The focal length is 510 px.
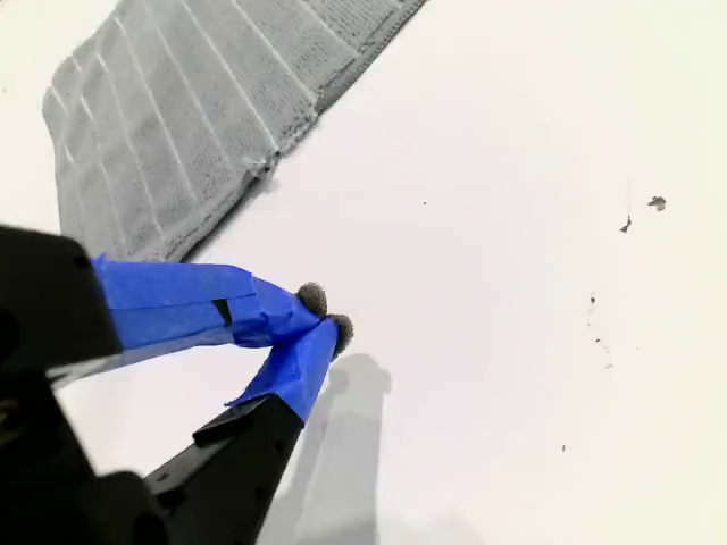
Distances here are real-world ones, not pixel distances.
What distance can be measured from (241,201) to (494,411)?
0.147 meters

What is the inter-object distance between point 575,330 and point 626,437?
2.6cm

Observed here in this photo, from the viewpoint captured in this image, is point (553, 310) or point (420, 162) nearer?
point (553, 310)

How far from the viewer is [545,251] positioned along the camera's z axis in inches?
5.39

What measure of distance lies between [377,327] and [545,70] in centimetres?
9.4

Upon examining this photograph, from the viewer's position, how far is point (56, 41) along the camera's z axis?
1.561ft

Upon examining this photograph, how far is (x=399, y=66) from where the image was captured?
198 millimetres

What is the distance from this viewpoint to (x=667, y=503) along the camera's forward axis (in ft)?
0.338

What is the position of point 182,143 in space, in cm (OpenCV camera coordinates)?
(-9.7, -6.7, 26.8)

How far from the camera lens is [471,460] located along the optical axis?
12.8 cm

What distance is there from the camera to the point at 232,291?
0.338 feet

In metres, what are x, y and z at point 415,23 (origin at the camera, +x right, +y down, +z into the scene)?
(0.018, -0.097, 0.201)

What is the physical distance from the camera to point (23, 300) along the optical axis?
0.062 meters

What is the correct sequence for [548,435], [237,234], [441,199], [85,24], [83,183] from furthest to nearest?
[85,24] > [83,183] > [237,234] > [441,199] > [548,435]

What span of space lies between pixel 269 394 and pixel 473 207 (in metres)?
0.086

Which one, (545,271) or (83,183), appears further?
(83,183)

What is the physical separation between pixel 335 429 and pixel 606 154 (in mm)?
109

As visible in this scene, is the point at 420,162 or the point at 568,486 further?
the point at 420,162

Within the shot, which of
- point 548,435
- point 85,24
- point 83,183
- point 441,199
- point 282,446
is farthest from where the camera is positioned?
point 85,24

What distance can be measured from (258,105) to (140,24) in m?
0.190

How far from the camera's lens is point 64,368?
63mm

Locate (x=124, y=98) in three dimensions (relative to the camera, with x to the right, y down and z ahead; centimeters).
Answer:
(-15.8, -11.3, 33.5)

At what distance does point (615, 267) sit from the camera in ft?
0.410
